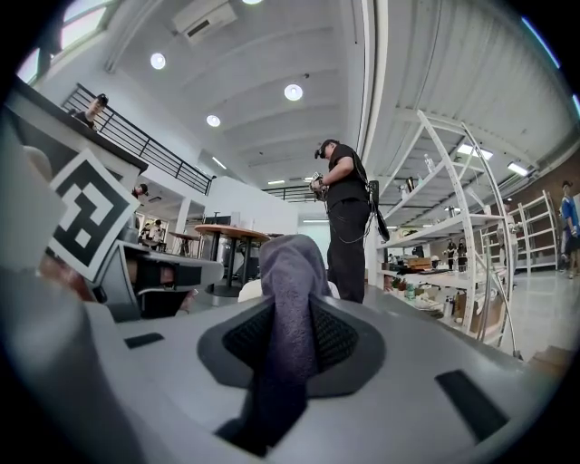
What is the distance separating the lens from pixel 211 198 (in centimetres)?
510.6

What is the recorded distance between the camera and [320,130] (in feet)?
16.207

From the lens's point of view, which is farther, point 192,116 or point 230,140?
point 230,140

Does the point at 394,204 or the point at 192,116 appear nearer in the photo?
the point at 394,204

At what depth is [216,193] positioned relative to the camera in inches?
201.57

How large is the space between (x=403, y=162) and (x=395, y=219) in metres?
1.026

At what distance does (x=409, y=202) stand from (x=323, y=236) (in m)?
4.807

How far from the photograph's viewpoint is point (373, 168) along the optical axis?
2.522m

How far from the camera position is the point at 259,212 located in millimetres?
4256

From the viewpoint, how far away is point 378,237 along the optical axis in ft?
7.630

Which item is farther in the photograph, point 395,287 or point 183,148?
point 183,148

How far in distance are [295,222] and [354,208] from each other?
116.62 inches

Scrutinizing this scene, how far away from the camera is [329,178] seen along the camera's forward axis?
3.629 ft

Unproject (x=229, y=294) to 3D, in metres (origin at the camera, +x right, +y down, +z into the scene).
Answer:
(-0.712, 0.777, 1.419)

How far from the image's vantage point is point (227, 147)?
581.0 centimetres

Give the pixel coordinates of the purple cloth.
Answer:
(290, 273)

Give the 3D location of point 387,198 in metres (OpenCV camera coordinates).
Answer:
(1.712, -0.521, 2.109)

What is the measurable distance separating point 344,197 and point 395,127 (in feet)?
6.763
